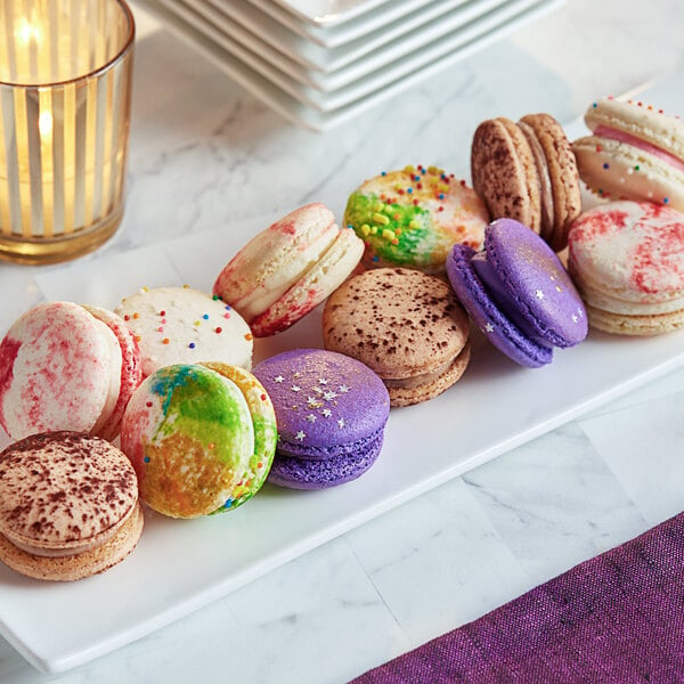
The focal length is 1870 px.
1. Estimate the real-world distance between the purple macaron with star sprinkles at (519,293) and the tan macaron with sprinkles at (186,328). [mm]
102
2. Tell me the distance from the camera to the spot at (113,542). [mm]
516
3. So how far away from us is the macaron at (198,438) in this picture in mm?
522
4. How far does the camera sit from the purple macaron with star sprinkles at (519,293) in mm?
568
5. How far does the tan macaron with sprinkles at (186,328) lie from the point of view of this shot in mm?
566
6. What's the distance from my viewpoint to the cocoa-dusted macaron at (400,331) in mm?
569
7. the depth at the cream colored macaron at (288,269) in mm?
569
